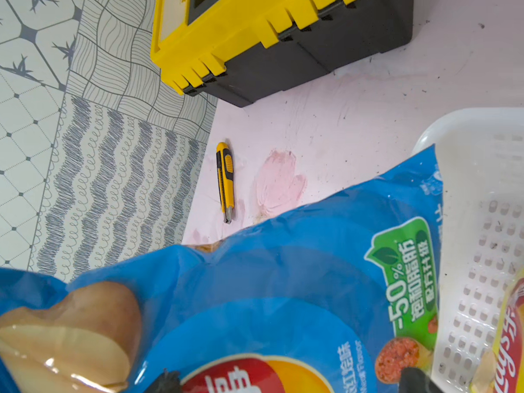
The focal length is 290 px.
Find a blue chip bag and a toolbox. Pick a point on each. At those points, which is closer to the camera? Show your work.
Blue chip bag: pixel (292, 358), depth ≈ 11.5 cm
Toolbox: pixel (257, 28), depth ≈ 32.3 cm
Comparison: 11.5 < 32.3
Closer: blue chip bag
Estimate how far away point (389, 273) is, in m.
0.13
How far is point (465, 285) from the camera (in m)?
0.29
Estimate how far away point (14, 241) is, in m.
0.51
